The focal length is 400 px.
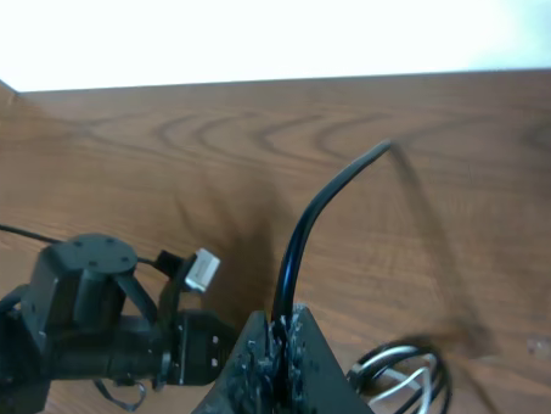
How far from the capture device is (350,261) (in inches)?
17.49

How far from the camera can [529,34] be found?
16.48 inches

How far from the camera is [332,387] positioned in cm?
6.1

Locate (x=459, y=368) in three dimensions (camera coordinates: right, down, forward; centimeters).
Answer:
(16.9, 14.8, 36.3)

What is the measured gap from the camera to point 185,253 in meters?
0.538

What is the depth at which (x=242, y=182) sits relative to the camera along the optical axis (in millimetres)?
551

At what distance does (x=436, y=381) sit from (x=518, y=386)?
6.7 centimetres

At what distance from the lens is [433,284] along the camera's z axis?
40.1 centimetres

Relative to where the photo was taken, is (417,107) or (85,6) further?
(85,6)

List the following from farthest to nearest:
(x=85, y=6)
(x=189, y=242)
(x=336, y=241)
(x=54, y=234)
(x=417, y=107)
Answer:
(x=54, y=234) → (x=85, y=6) → (x=189, y=242) → (x=417, y=107) → (x=336, y=241)

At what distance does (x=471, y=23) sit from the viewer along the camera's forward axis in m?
0.425

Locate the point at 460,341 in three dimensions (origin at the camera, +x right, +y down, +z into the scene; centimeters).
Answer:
(17.4, 12.6, 37.1)

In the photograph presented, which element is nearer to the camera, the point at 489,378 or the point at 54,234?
the point at 489,378

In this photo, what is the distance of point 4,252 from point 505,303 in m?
0.772

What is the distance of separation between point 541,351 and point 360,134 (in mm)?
299

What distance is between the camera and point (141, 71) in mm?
701

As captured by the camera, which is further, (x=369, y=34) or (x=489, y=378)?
(x=369, y=34)

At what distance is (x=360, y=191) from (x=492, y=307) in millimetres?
183

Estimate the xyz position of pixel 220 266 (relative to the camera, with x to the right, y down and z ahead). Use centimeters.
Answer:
(-7.0, 7.6, 50.8)

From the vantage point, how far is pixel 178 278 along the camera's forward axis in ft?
1.277

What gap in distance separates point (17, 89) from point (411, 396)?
1038 millimetres

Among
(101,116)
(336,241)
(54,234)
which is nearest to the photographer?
(336,241)

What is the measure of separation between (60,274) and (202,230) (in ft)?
0.897
